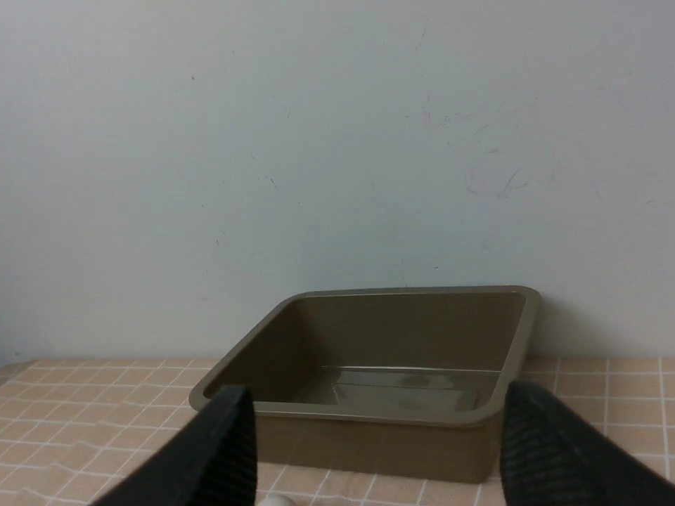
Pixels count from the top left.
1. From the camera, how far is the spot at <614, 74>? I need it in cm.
54.8cm.
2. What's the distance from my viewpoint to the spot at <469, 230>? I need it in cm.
66.3cm.
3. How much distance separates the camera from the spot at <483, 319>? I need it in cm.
67.0cm.
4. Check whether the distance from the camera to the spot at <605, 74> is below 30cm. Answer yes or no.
No.
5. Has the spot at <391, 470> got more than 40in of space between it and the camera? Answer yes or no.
No.
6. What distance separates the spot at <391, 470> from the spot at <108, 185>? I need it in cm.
51.2cm.
